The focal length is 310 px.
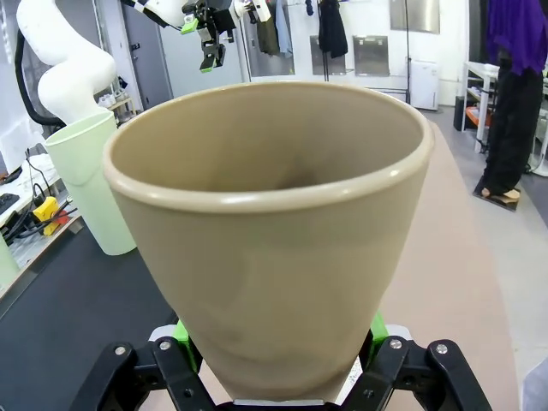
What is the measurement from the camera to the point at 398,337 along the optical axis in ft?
0.334

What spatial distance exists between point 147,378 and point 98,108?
2.293ft

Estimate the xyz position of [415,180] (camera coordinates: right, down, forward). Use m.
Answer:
(0.029, -0.007, 0.061)

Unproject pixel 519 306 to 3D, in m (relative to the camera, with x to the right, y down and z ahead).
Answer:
(1.114, 0.425, 1.084)

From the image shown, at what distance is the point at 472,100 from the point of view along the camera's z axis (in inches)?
95.54

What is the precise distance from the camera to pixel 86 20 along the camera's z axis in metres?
2.351

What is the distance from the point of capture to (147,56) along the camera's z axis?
391.0cm

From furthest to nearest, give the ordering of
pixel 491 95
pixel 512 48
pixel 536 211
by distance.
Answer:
1. pixel 491 95
2. pixel 536 211
3. pixel 512 48

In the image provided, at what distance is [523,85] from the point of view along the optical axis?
47.78 inches

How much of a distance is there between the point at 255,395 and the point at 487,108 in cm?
279.1

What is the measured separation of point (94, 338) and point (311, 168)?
0.261 metres

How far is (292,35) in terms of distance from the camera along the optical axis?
328.7 cm

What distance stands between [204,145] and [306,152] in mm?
38

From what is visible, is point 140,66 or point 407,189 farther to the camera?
point 140,66

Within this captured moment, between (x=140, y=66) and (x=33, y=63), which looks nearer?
(x=33, y=63)

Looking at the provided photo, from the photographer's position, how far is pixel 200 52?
3.546 metres

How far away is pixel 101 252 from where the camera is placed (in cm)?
35.2

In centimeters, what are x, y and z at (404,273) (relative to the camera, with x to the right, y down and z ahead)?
(12.0, 5.7, 27.7)

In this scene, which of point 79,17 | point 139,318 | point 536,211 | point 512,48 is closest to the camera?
point 139,318

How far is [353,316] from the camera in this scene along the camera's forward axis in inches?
3.03

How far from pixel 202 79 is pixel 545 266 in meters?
4.096

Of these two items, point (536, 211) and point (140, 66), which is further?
point (140, 66)

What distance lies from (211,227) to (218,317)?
2.7 centimetres
